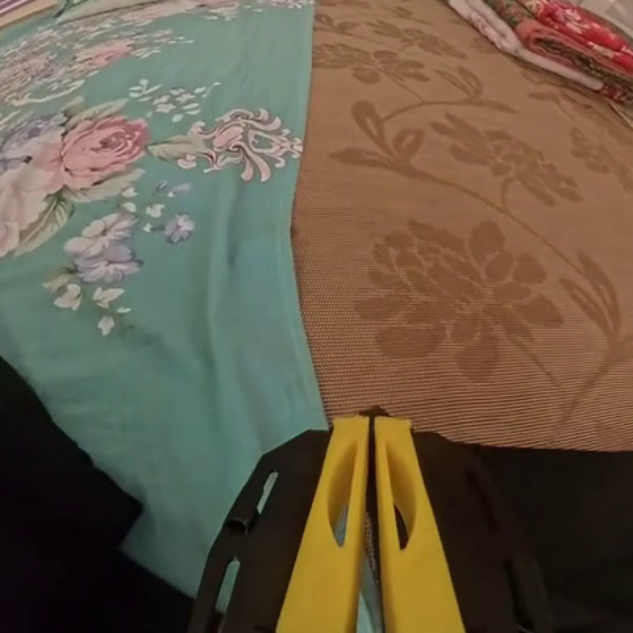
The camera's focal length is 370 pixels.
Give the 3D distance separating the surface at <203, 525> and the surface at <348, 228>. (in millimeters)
About 237 millimeters, straight-line.

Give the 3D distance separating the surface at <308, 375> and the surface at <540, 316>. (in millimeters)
About 208 millimeters, straight-line.

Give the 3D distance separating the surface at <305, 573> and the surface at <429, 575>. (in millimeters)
About 26 millimeters, straight-line.

